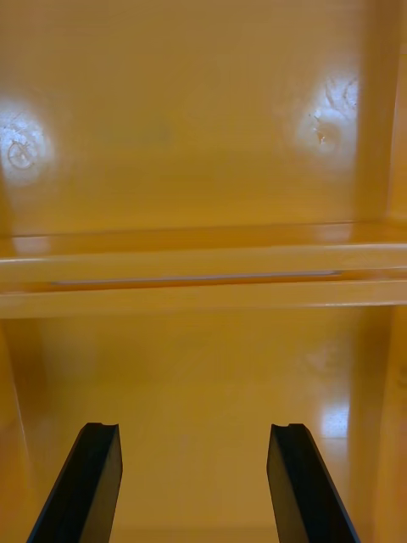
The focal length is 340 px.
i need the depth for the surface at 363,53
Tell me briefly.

The surface at 363,53 sits 21.2 cm from the camera.

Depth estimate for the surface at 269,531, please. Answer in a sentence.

The distance from the camera to the surface at 269,531 is 30.1 cm.

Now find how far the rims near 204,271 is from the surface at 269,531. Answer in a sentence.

Between the surface at 269,531 and the rims near 204,271, the distance is 27.3 cm.

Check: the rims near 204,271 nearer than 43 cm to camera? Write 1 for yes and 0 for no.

1

